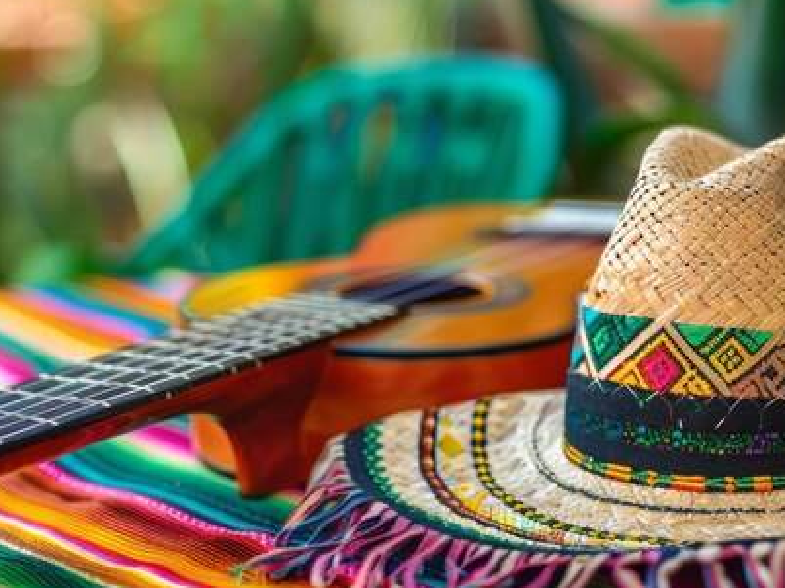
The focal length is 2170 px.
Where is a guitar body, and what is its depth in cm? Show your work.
Position in the image: (409, 346)
Edge pixels: (194, 428), (600, 245)
Span in pixels = sqrt((600 - 194)^2 + (428 - 245)^2) = 445 px
True span: about 26.2 cm
Distance from the camera = focal length * true span / span in pixels = 2170 * 26.2 / 445 = 127.8 cm
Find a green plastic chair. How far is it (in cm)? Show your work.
Position in the image: (366, 161)
Edge pixels: (127, 262), (557, 94)
Span in pixels = sqrt((557 - 127)^2 + (262 - 94)^2) = 462 px
True span: about 45.6 cm
Distance from the camera = focal length * true span / span in pixels = 2170 * 45.6 / 462 = 214.2 cm
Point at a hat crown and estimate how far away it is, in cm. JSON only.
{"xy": [760, 321], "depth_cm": 102.6}
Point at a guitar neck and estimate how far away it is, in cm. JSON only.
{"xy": [114, 387], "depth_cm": 110.0}
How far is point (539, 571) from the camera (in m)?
0.992
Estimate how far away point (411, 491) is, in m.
1.058
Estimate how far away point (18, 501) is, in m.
1.178
